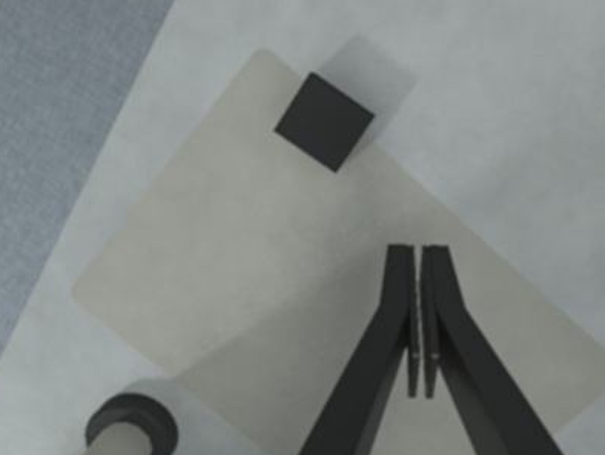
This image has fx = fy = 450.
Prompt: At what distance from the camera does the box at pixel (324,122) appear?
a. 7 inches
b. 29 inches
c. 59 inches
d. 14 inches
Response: d. 14 inches

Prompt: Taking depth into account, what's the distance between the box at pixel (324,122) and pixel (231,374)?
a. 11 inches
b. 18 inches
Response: a. 11 inches

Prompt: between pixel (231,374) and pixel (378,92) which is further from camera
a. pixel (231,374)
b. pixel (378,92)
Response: a. pixel (231,374)

